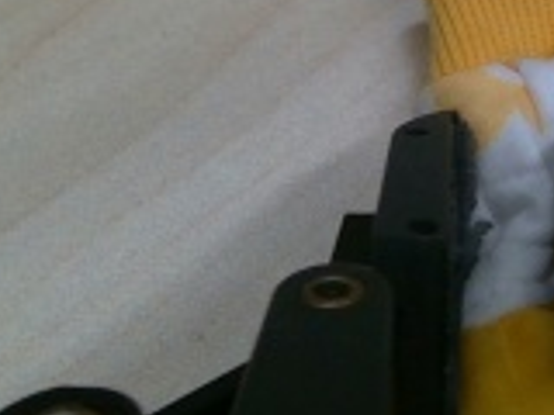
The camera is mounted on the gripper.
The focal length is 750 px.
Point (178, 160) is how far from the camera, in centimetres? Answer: Somewhere near 11.9 centimetres.
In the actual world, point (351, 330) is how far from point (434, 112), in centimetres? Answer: The distance is about 4.6 centimetres.
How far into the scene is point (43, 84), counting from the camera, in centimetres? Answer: Roughly 12.4 centimetres.
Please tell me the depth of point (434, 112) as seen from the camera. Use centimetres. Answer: Depth: 10.3 centimetres.
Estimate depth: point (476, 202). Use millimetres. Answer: I'd estimate 91 millimetres.
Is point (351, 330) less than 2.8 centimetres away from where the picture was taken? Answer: no
